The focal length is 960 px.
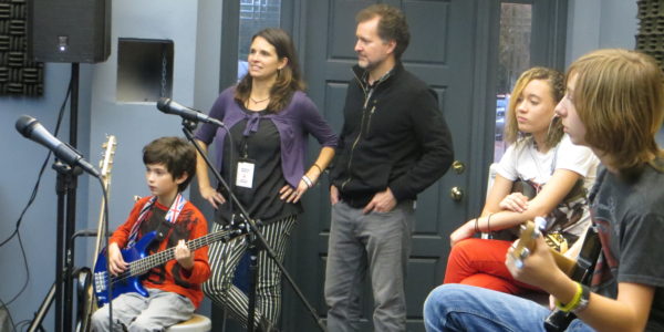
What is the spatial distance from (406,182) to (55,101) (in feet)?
6.54

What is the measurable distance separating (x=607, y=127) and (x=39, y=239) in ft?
11.9

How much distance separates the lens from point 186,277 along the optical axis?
421 centimetres

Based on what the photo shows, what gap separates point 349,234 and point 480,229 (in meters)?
1.05

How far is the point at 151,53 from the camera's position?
16.9ft

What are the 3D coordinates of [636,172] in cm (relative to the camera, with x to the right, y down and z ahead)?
(75, 1, 234)

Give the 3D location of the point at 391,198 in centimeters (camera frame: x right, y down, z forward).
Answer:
(27, 15, 438)

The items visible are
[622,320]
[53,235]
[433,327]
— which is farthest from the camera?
[53,235]

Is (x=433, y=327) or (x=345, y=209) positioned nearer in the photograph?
(x=433, y=327)

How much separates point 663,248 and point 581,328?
0.33 metres

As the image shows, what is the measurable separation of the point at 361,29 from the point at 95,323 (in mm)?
1794

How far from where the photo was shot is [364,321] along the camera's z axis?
18.1 ft

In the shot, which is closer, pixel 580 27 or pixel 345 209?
pixel 345 209

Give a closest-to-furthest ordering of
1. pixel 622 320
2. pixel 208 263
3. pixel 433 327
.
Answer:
1. pixel 622 320
2. pixel 433 327
3. pixel 208 263

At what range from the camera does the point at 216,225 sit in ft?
15.3

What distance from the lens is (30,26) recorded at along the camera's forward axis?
14.8 feet

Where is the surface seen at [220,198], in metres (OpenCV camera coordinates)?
(-0.55, 0.16, 4.71)

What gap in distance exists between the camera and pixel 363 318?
18.1 ft

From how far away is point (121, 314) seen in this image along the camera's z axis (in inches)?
161

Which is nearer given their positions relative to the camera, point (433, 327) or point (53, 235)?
point (433, 327)

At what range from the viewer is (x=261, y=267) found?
468 centimetres

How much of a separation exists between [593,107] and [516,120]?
56.3 inches

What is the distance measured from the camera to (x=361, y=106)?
4.49 meters
